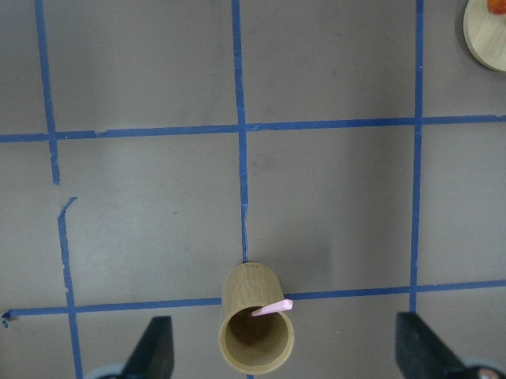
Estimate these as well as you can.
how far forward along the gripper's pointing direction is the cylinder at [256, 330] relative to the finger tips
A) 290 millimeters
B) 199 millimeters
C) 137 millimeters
A
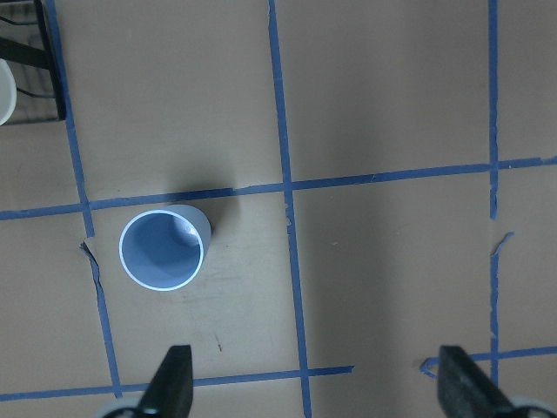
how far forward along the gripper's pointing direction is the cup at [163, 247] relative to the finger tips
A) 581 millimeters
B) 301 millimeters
B
